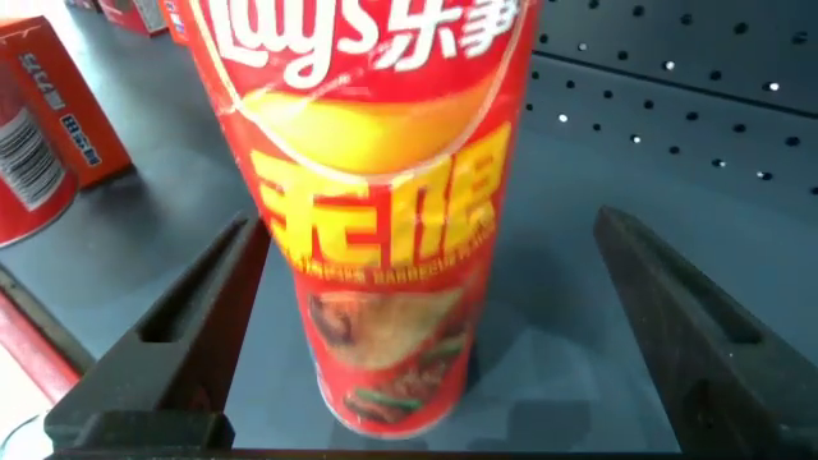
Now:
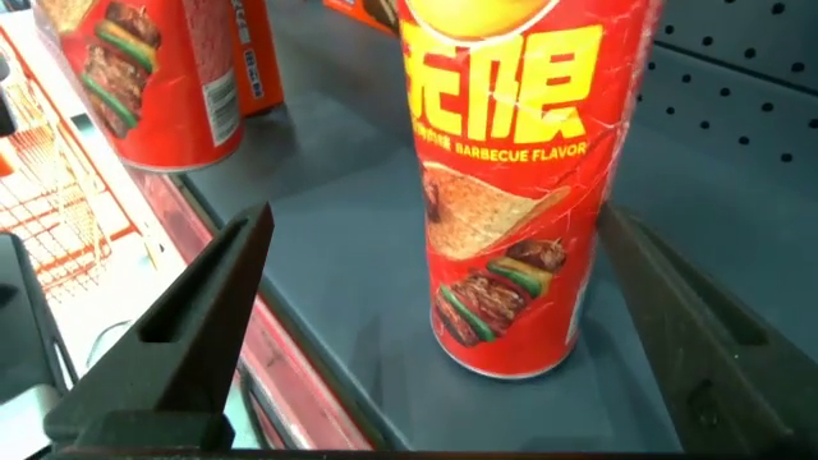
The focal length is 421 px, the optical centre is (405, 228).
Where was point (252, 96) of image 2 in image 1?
[86, 165]
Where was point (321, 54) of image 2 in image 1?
[180, 98]
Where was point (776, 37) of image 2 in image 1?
[643, 37]
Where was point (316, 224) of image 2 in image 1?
hidden
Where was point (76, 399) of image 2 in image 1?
on the gripper
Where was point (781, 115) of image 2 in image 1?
[664, 112]
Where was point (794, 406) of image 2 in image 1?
on the gripper
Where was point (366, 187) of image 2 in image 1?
hidden
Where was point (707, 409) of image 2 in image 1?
on the gripper
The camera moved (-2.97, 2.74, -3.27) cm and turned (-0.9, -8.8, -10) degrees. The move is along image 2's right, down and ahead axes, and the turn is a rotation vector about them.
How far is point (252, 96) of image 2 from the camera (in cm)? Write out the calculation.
Match in image 1: (86, 165)
Lens distortion: small
Corrected for the turn = (86, 165) rotated by (0.9, 8.8, 10) degrees = (191, 120)
Disparity in x = 191 - 252 = -61 px
Pixels from centre = 191 - 405 = -214 px
Depth = (focal length · move right - pixels from centre · move ahead) / disparity = (421 · (-2.97) - (-214) · (-3.27)) / (-61) = (-1250.37 - 699.78) / (-61) = -1950.15 / (-61) = 32.0 cm
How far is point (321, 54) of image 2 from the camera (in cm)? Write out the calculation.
Match in image 1: (180, 98)
Lens distortion: small
Corrected for the turn = (180, 98) rotated by (0.9, 8.8, 10) degrees = (280, 69)
Disparity in x = 280 - 321 = -41 px
Pixels from centre = 280 - 405 = -125 px
Depth = (focal length · move right - pixels from centre · move ahead) / disparity = (421 · (-2.97) - (-125) · (-3.27)) / (-41) = (-1250.37 - 408.75) / (-41) = -1659.12 / (-41) = 40.5 cm
